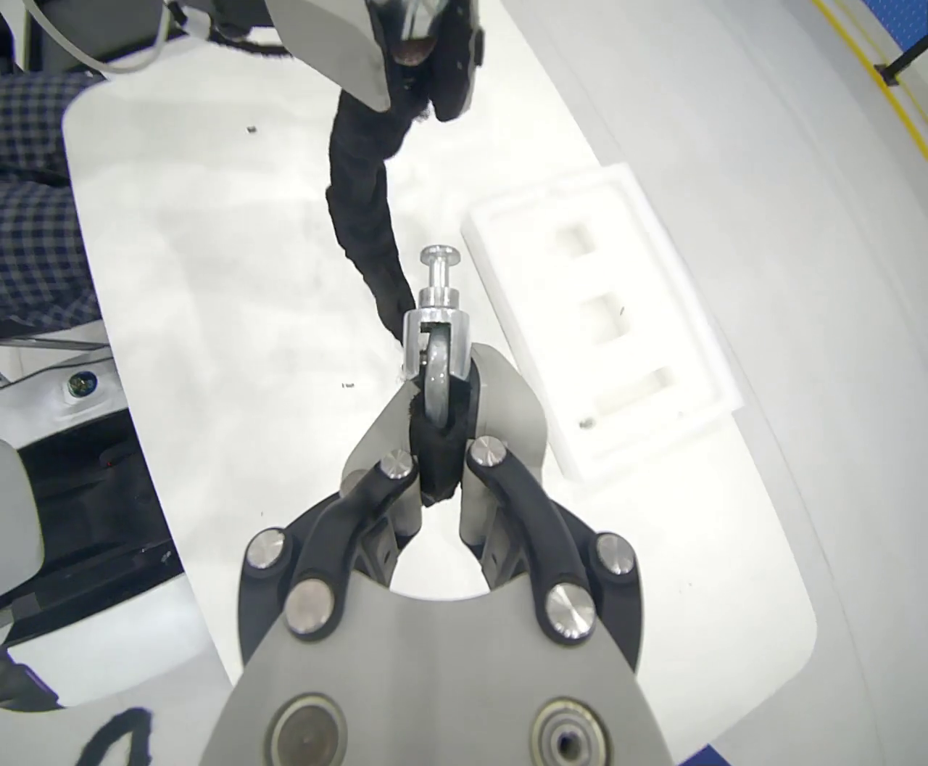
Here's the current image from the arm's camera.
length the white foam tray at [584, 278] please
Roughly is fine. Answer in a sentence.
The length of the white foam tray at [584, 278] is about 316 millimeters.

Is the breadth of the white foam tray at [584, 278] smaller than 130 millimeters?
No.

